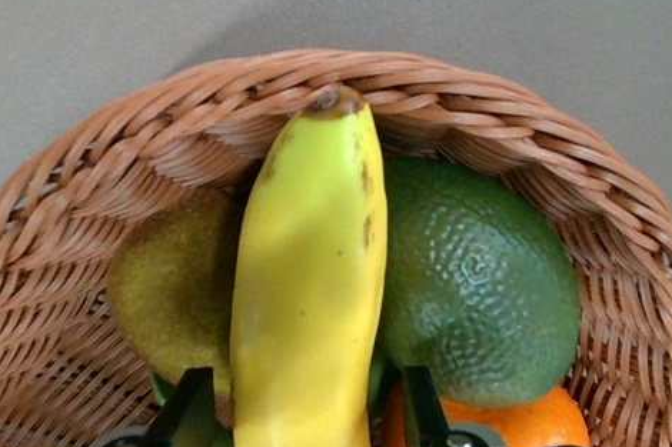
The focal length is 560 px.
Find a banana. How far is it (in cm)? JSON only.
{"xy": [313, 242], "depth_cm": 11.0}
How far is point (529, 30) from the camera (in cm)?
20.1
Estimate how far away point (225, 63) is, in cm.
13.4
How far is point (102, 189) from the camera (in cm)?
14.4
